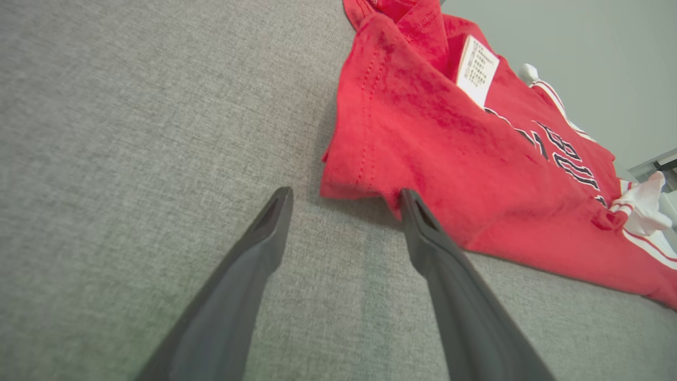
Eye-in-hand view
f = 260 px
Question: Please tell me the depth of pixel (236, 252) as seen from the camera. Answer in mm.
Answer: About 74 mm

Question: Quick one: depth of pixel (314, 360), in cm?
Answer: About 9.1 cm

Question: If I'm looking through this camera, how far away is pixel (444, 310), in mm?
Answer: About 67 mm

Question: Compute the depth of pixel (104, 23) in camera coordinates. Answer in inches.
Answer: About 4.3 in

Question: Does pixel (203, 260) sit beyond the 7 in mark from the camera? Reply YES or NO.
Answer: NO

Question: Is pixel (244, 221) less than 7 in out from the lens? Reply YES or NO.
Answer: YES

